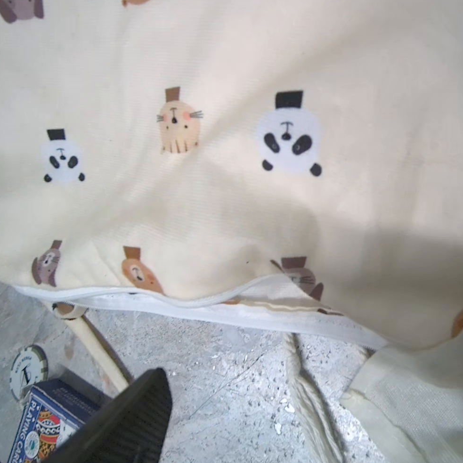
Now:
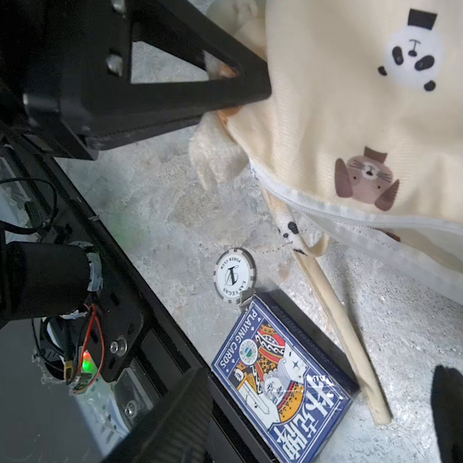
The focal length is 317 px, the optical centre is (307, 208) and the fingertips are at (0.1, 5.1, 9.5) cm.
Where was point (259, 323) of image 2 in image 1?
[38, 411]
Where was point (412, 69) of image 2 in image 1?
[67, 168]
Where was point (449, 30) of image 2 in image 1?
[76, 136]
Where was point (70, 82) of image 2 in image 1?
out of view
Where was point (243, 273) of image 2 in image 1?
[35, 369]
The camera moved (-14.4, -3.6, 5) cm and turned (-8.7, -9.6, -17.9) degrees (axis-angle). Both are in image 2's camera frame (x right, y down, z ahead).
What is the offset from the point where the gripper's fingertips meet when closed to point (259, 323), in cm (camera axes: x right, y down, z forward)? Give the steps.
Match in image 1: (38, 411)
Lens distortion: small
Corrected for the turn = (38, 411) rotated by (8.7, 9.6, 17.9) degrees = (98, 263)
Shift in x = 98 - 259 = -161 px
Pixels from centre = 98 - 307 = -209 px
Depth = (focal length * move right - pixels from centre * move ahead) / shift = (317 * (-14.4) - (-209) * 5) / (-161) = (-4564.8 - (-1045)) / (-161) = -3519.8 / (-161) = 21.9 cm
Right of the camera ≈ -3.3 cm
Down from the camera ≈ 7.4 cm
From the fingertips = (right, down, depth) - fingertips = (-3.3, 7.4, 21.9) - (0.1, 5.1, 9.5) = (-3.4, 2.3, 12.4) cm
Would the fingertips close on that exact spot? no
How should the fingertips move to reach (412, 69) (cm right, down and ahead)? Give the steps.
Match in image 1: (67, 168)
Lens distortion: small
Corrected for the turn = (67, 168) rotated by (8.7, 9.6, 17.9) degrees = (161, 64)
Shift in x = 161 - 412 = -251 px
Pixels from centre = 161 - 307 = -146 px
Depth = (focal length * move right - pixels from centre * move ahead) / shift = (317 * (-14.4) - (-146) * 5) / (-251) = (-4564.8 - (-730)) / (-251) = -3834.8 / (-251) = 15.3 cm
Right of the camera ≈ 5.1 cm
Down from the camera ≈ -6.2 cm
From the fingertips = (right, down, depth) - fingertips = (5.1, -6.2, 15.3) - (0.1, 5.1, 9.5) = (5.0, -11.3, 5.8) cm
Would the fingertips close on that exact spot? no
